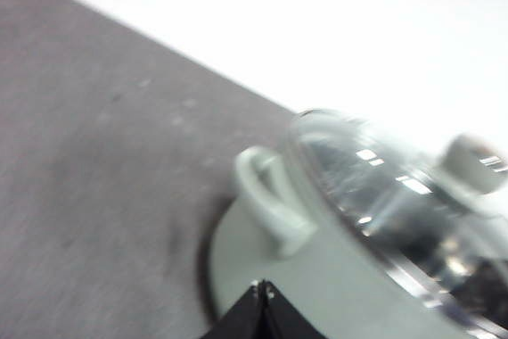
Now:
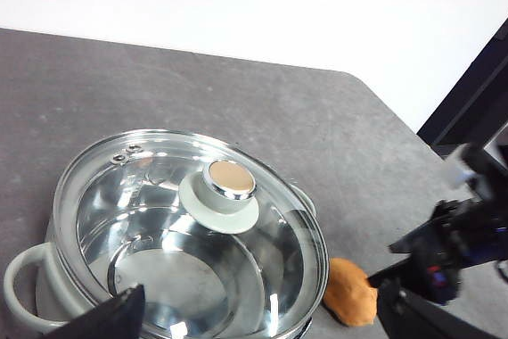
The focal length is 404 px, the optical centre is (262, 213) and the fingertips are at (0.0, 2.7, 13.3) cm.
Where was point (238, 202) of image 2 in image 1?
[493, 175]
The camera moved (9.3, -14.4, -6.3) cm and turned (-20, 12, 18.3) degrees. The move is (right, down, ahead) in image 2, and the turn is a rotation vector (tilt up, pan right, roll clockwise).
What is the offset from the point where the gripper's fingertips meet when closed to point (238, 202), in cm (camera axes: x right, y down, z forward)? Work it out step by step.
In image 1: (493, 175)
Lens distortion: small
With the camera's turn undone = (493, 175) rotated by (20, -12, -18.3) degrees = (367, -29)
Disparity in y = -29 - 202 = -231 px
Pixels from centre = -29 - 213 = -242 px
Depth = (focal length · move down - pixels from centre · move ahead) / disparity = (404 · (-14.4) - (-242) · (-6.3)) / (-231) = (-5817.6 - 1524.6) / (-231) = -7342.2 / (-231) = 31.8 cm
Right of the camera = (x - centre x) · depth / focal length = (238 - 262) · 31.8 / 404 = -1.9 cm
Down from the camera = (y - centre y) · depth / focal length = (202 - 213) · 31.8 / 404 = -0.9 cm
From the fingertips = (right, down, depth) - fingertips = (-1.9, -0.9, 31.8) - (0.0, 2.7, 13.3) = (-1.9, -3.6, 18.5) cm
Would closing now pinch that exact spot? no
